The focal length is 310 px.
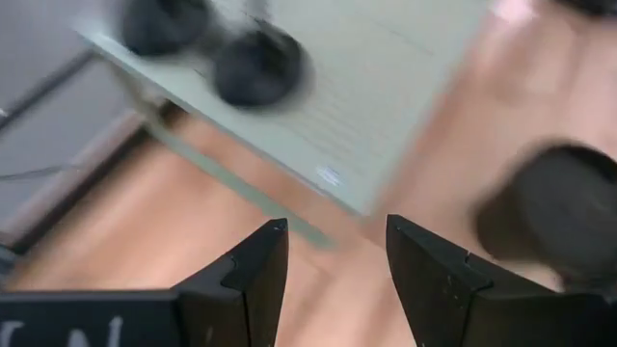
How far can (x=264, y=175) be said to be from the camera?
0.345 m

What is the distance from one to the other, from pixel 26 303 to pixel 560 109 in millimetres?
546

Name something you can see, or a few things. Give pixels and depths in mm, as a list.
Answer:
- pale green stand [386, 88]: 214 mm

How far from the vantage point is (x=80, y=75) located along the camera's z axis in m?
1.238

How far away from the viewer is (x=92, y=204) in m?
0.318

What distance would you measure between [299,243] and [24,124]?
1333mm

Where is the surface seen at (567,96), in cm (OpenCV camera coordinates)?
(35.7, -11.1, 43.0)

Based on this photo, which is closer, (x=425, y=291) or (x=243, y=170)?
(x=425, y=291)

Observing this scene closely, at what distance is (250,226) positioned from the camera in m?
0.323

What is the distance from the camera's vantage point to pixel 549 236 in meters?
0.257

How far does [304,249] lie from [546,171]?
0.777 feet

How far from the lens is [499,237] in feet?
1.024

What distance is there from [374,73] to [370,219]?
16.9cm

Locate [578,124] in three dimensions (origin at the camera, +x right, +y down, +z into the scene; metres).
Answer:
(0.359, -0.069, 0.414)

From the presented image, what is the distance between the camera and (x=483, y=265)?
0.068m

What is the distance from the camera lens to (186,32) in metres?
0.200

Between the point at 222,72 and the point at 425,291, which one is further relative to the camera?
the point at 222,72

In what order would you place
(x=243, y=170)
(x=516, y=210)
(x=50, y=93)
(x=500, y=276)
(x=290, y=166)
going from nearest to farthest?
(x=500, y=276), (x=290, y=166), (x=516, y=210), (x=243, y=170), (x=50, y=93)
